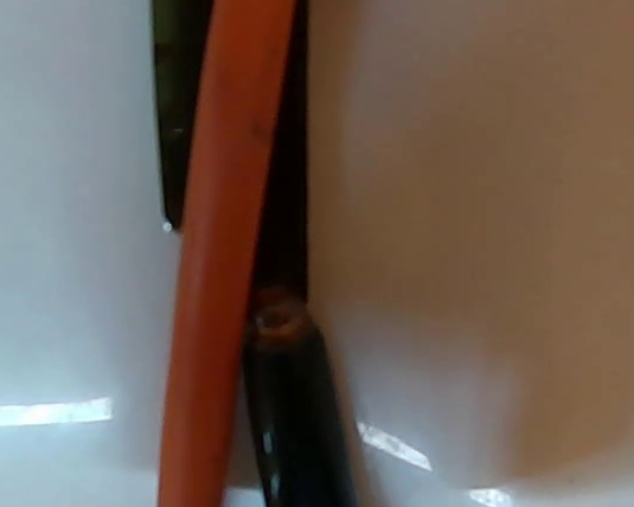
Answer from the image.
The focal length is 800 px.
- Estimate how far the surface at (130, 23) lies from the knife @ (312, 470) in the physical scene. No need to be exact. Spell it out.
- Two inches.
- Report the depth value at the surface at (317, 455). No need to be exact. Spell it out.
- Four inches.
- Depth of the knife @ (312, 470) from the viewer? No need to be exact. Spell it out.
- Four inches.
- How far away does the orange fork @ (241, 91) sit from the point where this was shot? No need to be exact. Spell it out.
- Three inches.
- What's the z-distance of the surface at (582, 66) from the camera? No need to be exact. Spell it out.
- Three inches.
- What's the distance from my viewpoint to the surface at (213, 196)? No need to be exact. Spell it out.
- Three inches.
- how far away is the surface at (130, 23) from the camera in this shot
No need to be exact. Spell it out.
- Three inches.
- distance camera the surface at (87, 95)
No need to be exact. Spell it out.
- Three inches.
